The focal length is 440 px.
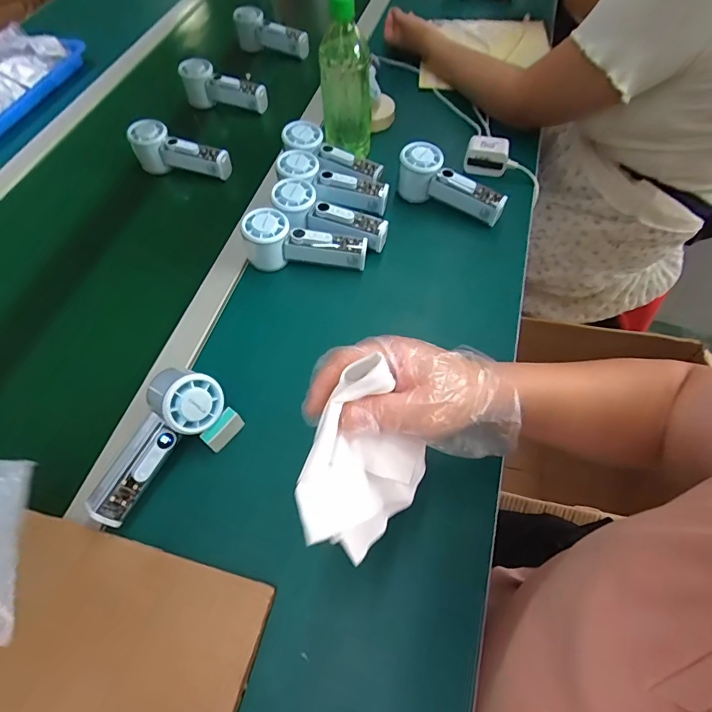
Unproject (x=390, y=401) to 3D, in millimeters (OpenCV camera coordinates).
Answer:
(22, 29, 277)

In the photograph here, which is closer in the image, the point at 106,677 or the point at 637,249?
the point at 106,677

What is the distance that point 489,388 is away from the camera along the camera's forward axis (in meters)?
0.30

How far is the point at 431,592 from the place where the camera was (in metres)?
0.38

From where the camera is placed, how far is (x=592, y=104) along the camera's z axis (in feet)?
2.05

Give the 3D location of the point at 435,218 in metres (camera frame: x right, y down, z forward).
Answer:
(0.112, -0.193, 0.616)

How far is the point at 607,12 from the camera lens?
0.54 meters

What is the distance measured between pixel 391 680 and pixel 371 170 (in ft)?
1.89

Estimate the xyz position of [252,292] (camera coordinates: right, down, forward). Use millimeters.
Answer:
(-138, -84, 585)

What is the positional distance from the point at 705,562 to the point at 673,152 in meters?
0.60

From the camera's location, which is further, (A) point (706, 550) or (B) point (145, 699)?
(B) point (145, 699)

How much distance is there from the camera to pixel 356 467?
0.910 ft

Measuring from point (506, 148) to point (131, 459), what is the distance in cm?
60.4

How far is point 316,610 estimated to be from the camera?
36.8cm

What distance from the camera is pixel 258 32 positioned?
84.9 cm

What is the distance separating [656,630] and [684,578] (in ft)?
0.10

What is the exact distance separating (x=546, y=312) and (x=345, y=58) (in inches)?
26.39

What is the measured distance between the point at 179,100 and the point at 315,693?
87.1 cm

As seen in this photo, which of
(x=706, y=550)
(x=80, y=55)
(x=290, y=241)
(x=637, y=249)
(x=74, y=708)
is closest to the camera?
(x=706, y=550)

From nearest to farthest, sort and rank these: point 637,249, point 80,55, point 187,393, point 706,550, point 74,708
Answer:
1. point 706,550
2. point 74,708
3. point 187,393
4. point 637,249
5. point 80,55

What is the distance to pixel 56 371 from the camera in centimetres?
56.0

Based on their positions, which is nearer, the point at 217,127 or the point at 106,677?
the point at 106,677

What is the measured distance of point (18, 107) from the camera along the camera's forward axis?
0.77 metres
